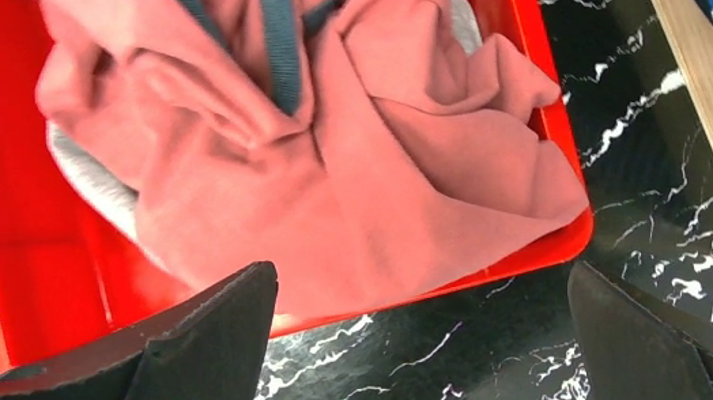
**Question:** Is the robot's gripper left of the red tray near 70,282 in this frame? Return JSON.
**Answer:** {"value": false}

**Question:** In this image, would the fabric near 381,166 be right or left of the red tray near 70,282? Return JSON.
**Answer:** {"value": "right"}

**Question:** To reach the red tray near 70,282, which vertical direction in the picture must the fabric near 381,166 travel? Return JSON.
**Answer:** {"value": "down"}

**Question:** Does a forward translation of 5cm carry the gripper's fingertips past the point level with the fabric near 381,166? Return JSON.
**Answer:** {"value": false}

